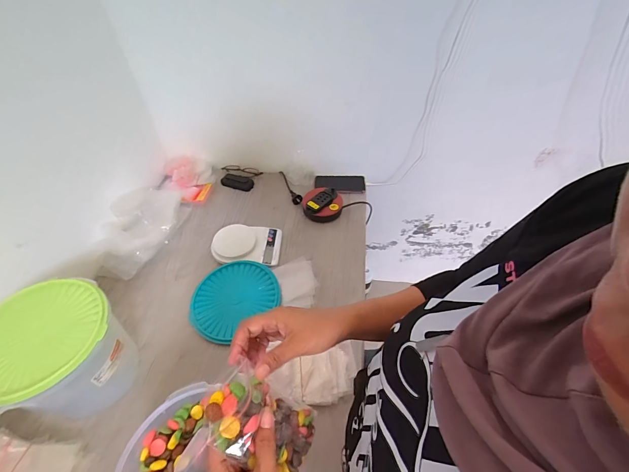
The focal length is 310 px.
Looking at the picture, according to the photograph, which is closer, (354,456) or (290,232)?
(354,456)

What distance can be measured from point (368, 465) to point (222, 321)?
1.659ft

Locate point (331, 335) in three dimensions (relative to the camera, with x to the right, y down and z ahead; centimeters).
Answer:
(1.9, 11.5, 36.1)

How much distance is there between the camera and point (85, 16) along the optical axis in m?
0.768

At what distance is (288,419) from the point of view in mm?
344

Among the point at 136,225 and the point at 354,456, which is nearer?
the point at 354,456

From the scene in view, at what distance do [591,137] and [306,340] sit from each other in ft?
3.470

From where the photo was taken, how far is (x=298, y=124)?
106.4 cm

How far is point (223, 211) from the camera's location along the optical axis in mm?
957

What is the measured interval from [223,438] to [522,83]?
42.09 inches

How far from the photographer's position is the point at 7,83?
894 mm

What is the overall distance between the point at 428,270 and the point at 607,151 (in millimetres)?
755

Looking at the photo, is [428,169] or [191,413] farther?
[428,169]

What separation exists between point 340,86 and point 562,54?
0.585 m

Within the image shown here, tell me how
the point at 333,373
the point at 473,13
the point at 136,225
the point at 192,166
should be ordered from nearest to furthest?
the point at 333,373, the point at 473,13, the point at 136,225, the point at 192,166

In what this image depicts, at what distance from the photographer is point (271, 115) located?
1.021 metres

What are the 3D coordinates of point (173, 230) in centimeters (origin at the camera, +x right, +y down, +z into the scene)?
(-39.7, -1.5, 87.8)

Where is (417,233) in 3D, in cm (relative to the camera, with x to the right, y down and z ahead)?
(42.5, -1.0, 129.5)

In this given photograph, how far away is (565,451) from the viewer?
0.533ft

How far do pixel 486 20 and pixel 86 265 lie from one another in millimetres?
1113

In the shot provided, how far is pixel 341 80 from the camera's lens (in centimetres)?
87.0

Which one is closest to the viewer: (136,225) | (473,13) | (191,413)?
(191,413)

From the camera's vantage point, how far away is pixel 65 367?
475 mm
